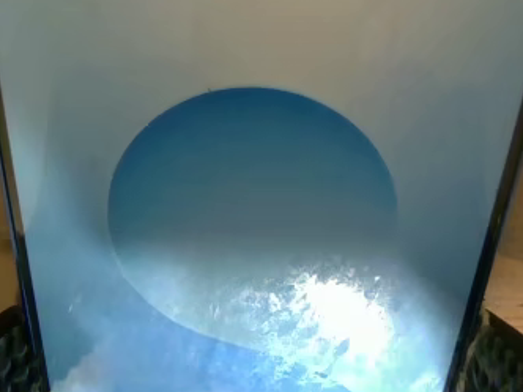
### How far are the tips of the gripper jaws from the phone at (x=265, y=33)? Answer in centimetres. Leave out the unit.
5.7

